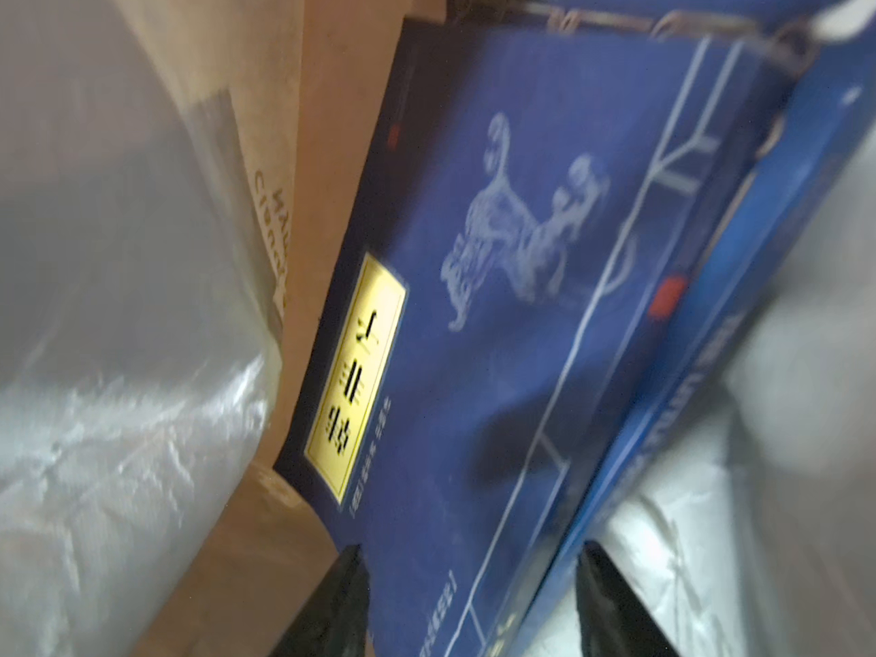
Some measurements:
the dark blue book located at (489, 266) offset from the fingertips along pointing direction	3.4 centimeters
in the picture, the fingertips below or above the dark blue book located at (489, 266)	below
